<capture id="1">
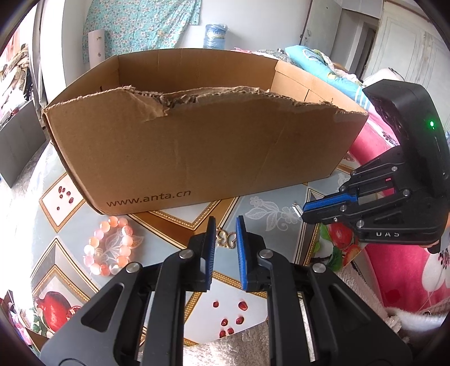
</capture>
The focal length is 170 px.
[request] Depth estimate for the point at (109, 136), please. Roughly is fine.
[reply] 8cm
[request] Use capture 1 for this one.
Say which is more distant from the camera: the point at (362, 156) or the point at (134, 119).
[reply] the point at (362, 156)
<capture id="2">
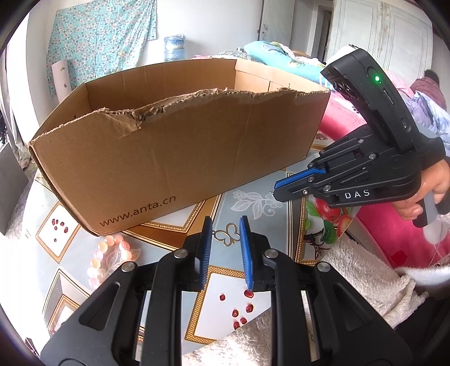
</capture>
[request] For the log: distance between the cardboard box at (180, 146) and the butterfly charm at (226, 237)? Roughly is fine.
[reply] 9cm
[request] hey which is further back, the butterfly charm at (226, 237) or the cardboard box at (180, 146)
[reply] the butterfly charm
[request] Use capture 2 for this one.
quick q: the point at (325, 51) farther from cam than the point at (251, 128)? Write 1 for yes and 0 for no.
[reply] 1
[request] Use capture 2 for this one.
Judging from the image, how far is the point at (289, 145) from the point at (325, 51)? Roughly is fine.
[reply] 354cm
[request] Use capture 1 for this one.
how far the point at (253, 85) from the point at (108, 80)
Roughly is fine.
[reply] 26cm
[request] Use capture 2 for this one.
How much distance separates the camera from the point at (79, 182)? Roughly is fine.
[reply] 9cm
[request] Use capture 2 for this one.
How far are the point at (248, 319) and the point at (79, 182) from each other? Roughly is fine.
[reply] 16cm
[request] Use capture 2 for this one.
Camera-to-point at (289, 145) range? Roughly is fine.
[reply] 20cm
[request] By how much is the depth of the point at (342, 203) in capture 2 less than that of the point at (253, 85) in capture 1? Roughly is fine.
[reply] 19cm
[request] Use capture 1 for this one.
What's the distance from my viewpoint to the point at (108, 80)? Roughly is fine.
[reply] 15cm
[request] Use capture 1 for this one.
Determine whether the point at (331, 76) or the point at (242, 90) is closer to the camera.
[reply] the point at (242, 90)
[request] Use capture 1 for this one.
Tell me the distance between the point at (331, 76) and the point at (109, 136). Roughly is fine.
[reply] 85cm
